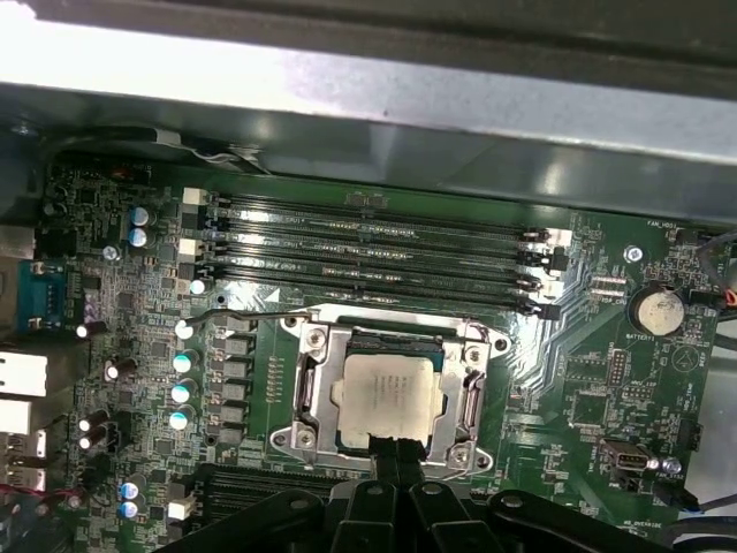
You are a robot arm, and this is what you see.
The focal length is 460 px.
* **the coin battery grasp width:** 2cm
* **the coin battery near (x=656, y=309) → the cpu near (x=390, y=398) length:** 12cm
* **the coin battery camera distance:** 20cm
